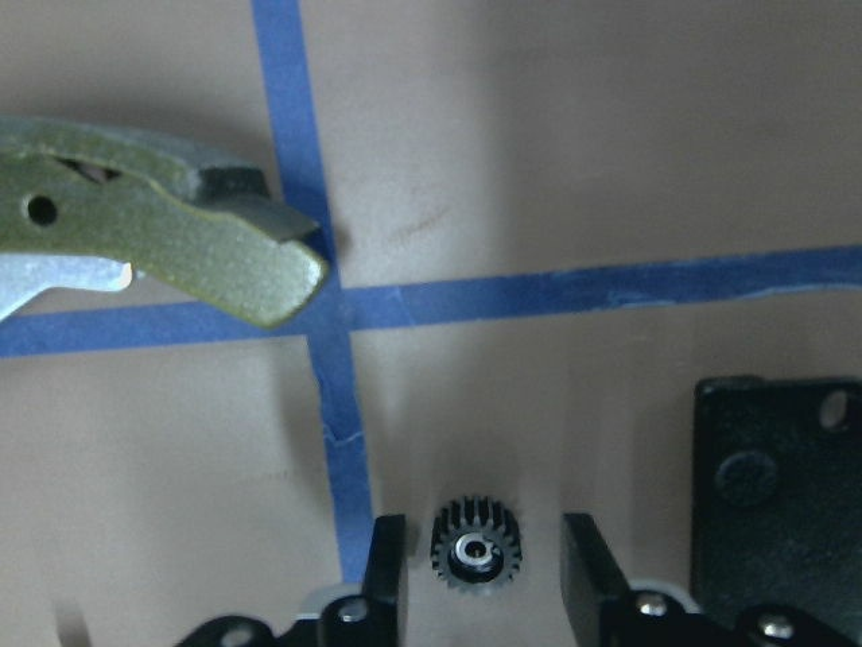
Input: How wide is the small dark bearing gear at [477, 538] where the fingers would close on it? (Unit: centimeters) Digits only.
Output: 2.1
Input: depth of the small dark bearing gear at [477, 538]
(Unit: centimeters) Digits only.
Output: 15.2
